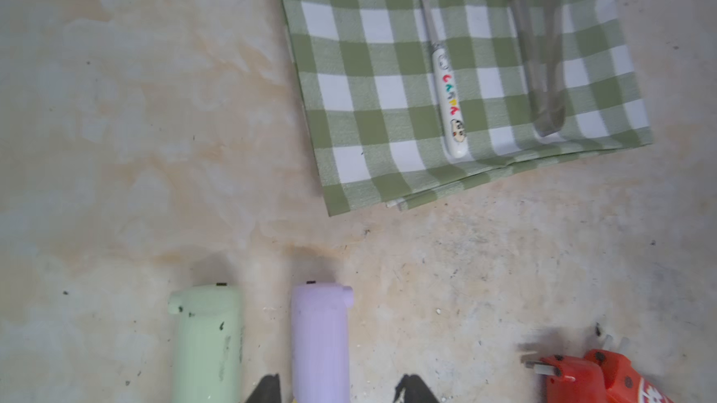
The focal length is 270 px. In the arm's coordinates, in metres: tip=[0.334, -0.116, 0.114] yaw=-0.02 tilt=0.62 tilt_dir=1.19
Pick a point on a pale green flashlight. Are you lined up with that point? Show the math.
Pale green flashlight: at (205, 358)
Going straight down, the gripper lands at: (304, 331)
Error right in the picture ~ -0.054 m
Error up in the picture ~ -0.010 m
Picture right, in the arm's axes = (cos(yaw), sin(yaw)) = (cos(-0.02), sin(-0.02)) = (1.000, -0.020)
Picture up, in the arm's axes = (-sin(yaw), cos(yaw)) = (0.020, 1.000)
Move = error right * picture right + error up * picture up = -0.054 * (1.000, -0.020) + (-0.010) * (0.020, 1.000) = (-0.054, -0.009) m
Goal = tip + move = (0.334, -0.116) + (-0.054, -0.009) = (0.280, -0.125) m
Length of the move = sqrt((-0.054)**2 + (-0.009)**2) = 0.055 m
Lined up (within 0.02 m)? 0.055 >= 0.02, so no
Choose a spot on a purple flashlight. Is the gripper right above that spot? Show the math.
Purple flashlight: at (319, 350)
Going straight down, the gripper lands at: (304, 331)
Error right in the picture ~ 0.009 m
Error up in the picture ~ -0.011 m
Picture right, in the arm's axes = (cos(yaw), sin(yaw)) = (cos(-0.02), sin(-0.02)) = (1.000, -0.020)
Picture up, in the arm's axes = (-sin(yaw), cos(yaw)) = (0.020, 1.000)
Move = error right * picture right + error up * picture up = 0.009 * (1.000, -0.020) + (-0.011) * (0.020, 1.000) = (0.009, -0.011) m
Goal = tip + move = (0.334, -0.116) + (0.009, -0.011) = (0.343, -0.127) m
Length of the move = sqrt(0.009**2 + (-0.011)**2) = 0.014 m
Lined up (within 0.02 m)? 0.014 < 0.02, so yes
